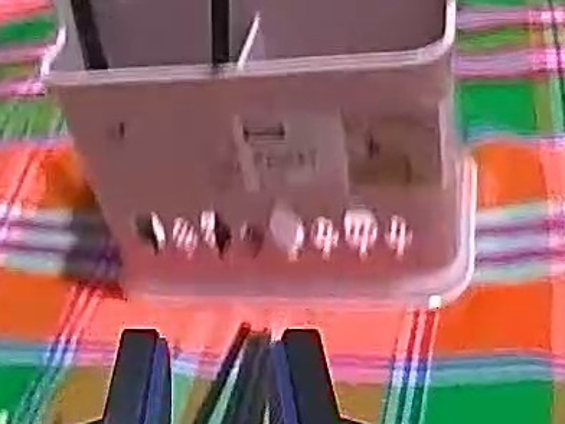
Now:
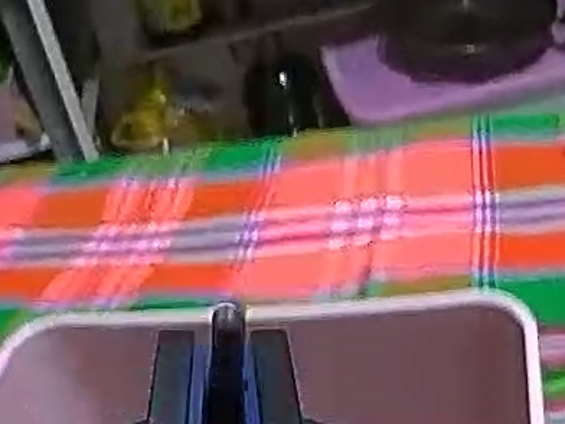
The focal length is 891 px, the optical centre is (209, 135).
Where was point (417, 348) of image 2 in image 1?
out of view
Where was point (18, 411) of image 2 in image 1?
out of view
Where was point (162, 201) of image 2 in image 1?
out of view
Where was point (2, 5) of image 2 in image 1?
out of view
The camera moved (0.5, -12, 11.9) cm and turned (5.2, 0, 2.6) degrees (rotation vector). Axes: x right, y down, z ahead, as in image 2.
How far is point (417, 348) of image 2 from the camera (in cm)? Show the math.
Match in image 1: out of view, so can't triangulate
Estimated depth ≈ 23.1 cm
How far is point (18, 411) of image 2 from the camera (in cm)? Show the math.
Match in image 1: out of view, so can't triangulate
Estimated depth ≈ 24.6 cm
